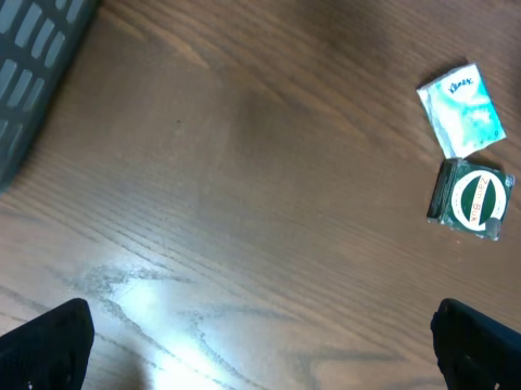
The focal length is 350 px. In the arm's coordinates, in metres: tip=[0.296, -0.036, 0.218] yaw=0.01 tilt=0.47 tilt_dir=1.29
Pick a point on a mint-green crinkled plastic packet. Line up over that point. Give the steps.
Mint-green crinkled plastic packet: at (464, 117)
Where the gripper would land: (221, 230)
Offset right in the picture ≈ 0.225 m
Offset up in the picture ≈ 0.109 m
Picture right, in the arm's axes = (cos(yaw), sin(yaw)) = (cos(0.01), sin(0.01)) = (1.000, 0.010)
Picture up, in the arm's axes = (-sin(yaw), cos(yaw)) = (-0.010, 1.000)
Move = offset right * picture right + offset up * picture up = 0.225 * (1.000, 0.010) + 0.109 * (-0.010, 1.000) = (0.224, 0.111) m
New position = tip + move = (0.296, -0.036) + (0.224, 0.111) = (0.520, 0.075) m
Distance to move = sqrt(0.224^2 + 0.111^2) = 0.250 m
Lined up already (within 0.02 m)? 0.250 >= 0.02, so no
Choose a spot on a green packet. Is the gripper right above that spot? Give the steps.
Green packet: at (468, 207)
Where the gripper would land: (221, 230)
Offset right in the picture ≈ 0.226 m
Offset up in the picture ≈ 0.024 m
Picture right, in the arm's axes = (cos(yaw), sin(yaw)) = (cos(0.01), sin(0.01)) = (1.000, 0.010)
Picture up, in the arm's axes = (-sin(yaw), cos(yaw)) = (-0.010, 1.000)
Move = offset right * picture right + offset up * picture up = 0.226 * (1.000, 0.010) + 0.024 * (-0.010, 1.000) = (0.226, 0.026) m
New position = tip + move = (0.296, -0.036) + (0.226, 0.026) = (0.522, -0.010) m
Distance to move = sqrt(0.226^2 + 0.026^2) = 0.227 m
Lined up (within 0.02 m)? 0.227 >= 0.02, so no
